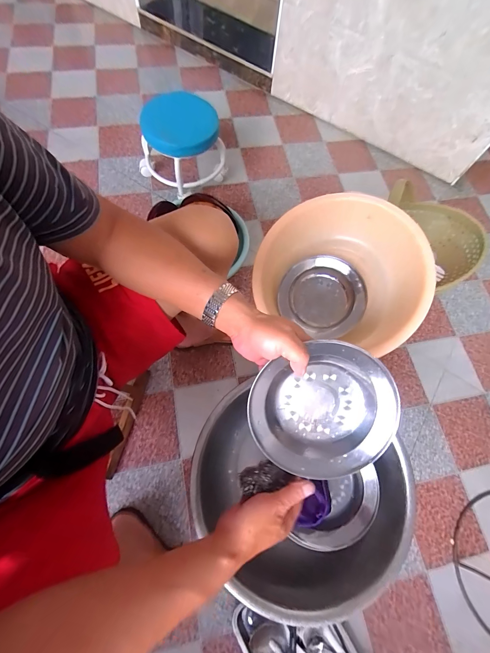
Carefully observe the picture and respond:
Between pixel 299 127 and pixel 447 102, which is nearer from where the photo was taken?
pixel 447 102

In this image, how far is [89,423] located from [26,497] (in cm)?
11.1

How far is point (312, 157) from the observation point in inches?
45.73

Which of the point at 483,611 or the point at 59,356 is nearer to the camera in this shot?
the point at 59,356

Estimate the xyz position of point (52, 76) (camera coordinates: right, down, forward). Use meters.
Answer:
(-0.885, -1.147, 1.281)

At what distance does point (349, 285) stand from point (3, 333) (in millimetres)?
602

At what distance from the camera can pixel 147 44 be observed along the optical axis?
141.3 cm

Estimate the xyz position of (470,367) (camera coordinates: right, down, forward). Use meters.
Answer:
(0.718, 0.131, 0.888)

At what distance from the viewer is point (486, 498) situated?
750 mm

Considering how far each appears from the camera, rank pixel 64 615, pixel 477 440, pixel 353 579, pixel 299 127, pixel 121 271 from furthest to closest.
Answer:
pixel 299 127, pixel 477 440, pixel 353 579, pixel 121 271, pixel 64 615

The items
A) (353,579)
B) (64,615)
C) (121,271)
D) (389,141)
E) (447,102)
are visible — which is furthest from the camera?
(389,141)

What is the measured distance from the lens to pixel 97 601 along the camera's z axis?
0.264 meters

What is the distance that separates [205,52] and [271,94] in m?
0.400

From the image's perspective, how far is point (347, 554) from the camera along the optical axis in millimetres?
470

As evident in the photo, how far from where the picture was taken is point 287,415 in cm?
40.3

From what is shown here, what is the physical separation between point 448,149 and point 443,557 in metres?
1.308

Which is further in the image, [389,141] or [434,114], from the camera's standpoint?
[389,141]

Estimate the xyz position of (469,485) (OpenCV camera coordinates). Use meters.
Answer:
(0.613, 0.435, 0.763)

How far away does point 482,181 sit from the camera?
1.113 m

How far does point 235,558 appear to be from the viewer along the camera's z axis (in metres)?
0.328

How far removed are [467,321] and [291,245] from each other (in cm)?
72.1

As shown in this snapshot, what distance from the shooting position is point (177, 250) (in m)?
0.386

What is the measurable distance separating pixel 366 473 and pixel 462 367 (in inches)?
24.38
